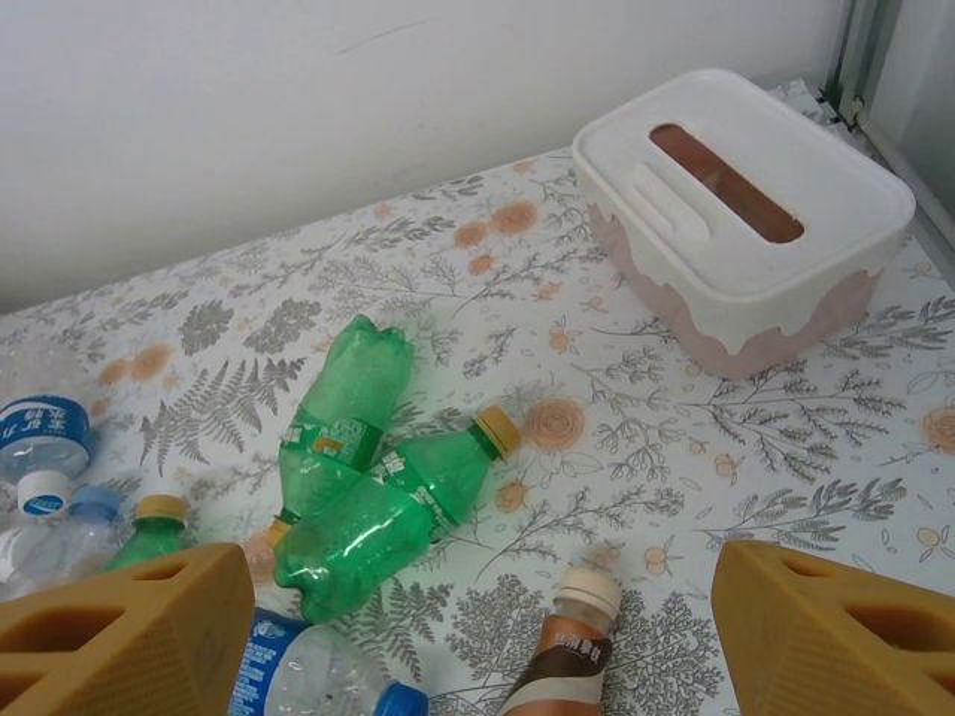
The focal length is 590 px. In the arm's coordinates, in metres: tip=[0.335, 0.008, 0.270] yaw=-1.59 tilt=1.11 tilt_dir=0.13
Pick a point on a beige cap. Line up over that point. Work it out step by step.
Beige cap: at (585, 585)
Spot straight below the gripper: (631, 709)
Offset right in the image ≈ -0.012 m
Offset up in the image ≈ 0.054 m
Image right, in the arm's axes = (cos(yaw), sin(yaw)) = (cos(-1.59), sin(-1.59)) = (-0.019, -1.000)
Image up, in the arm's axes = (-sin(yaw), cos(yaw)) = (1.000, -0.019)
Move = offset right * image right + offset up * image up = -0.012 * (-0.019, -1.000) + 0.054 * (1.000, -0.019) = (0.054, 0.011) m
New position = tip + move = (0.335, 0.008) + (0.054, 0.011) = (0.389, 0.019) m
Distance to move = sqrt(0.054^2 + 0.011^2) = 0.055 m
Already lined up (within 0.02 m)? 0.055 >= 0.02, so no
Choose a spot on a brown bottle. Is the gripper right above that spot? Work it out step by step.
Brown bottle: at (561, 682)
Spot straight below the gripper: (631, 709)
Offset right in the image ≈ -0.026 m
Offset up in the image ≈ 0.008 m
Image right, in the arm's axes = (cos(yaw), sin(yaw)) = (cos(-1.59), sin(-1.59)) = (-0.019, -1.000)
Image up, in the arm's axes = (-sin(yaw), cos(yaw)) = (1.000, -0.019)
Move = offset right * image right + offset up * image up = -0.026 * (-0.019, -1.000) + 0.008 * (1.000, -0.019) = (0.008, 0.026) m
New position = tip + move = (0.335, 0.008) + (0.008, 0.026) = (0.343, 0.034) m
Distance to move = sqrt(0.008^2 + 0.026^2) = 0.027 m
Lined up (within 0.02 m)? 0.027 >= 0.02, so no
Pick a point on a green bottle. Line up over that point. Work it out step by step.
Green bottle: at (339, 552)
Spot straight below the gripper: (631, 709)
Offset right in the image ≈ -0.140 m
Offset up in the image ≈ 0.075 m
Image right, in the arm's axes = (cos(yaw), sin(yaw)) = (cos(-1.59), sin(-1.59)) = (-0.019, -1.000)
Image up, in the arm's axes = (-sin(yaw), cos(yaw)) = (1.000, -0.019)
Move = offset right * image right + offset up * image up = -0.140 * (-0.019, -1.000) + 0.075 * (1.000, -0.019) = (0.078, 0.139) m
New position = tip + move = (0.335, 0.008) + (0.078, 0.139) = (0.413, 0.147) m
Distance to move = sqrt(0.078^2 + 0.139^2) = 0.159 m
Already lined up (within 0.02 m)? 0.159 >= 0.02, so no
